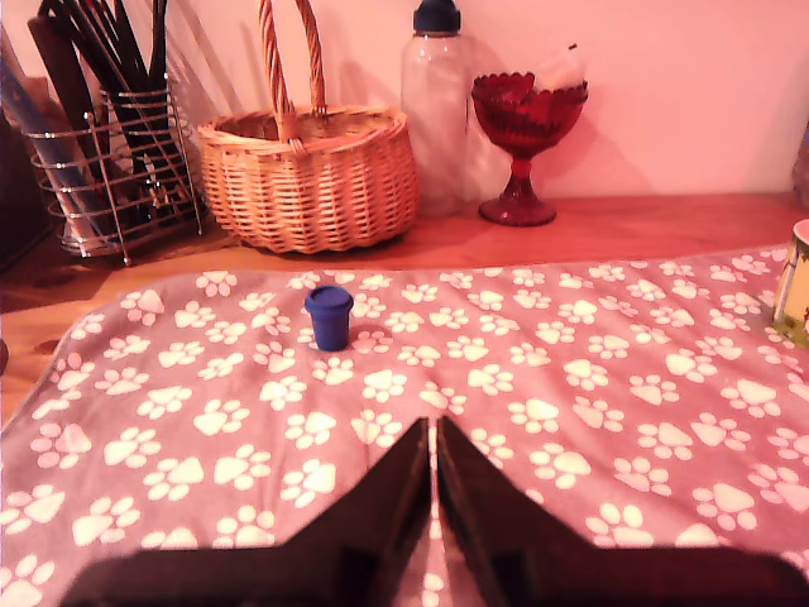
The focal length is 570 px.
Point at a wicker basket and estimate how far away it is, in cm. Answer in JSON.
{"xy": [319, 180], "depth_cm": 53.0}
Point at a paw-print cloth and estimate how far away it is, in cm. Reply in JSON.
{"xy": [633, 391], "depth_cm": 39.1}
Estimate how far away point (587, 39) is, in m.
0.654
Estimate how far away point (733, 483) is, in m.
0.320
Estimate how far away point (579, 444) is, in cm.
34.7
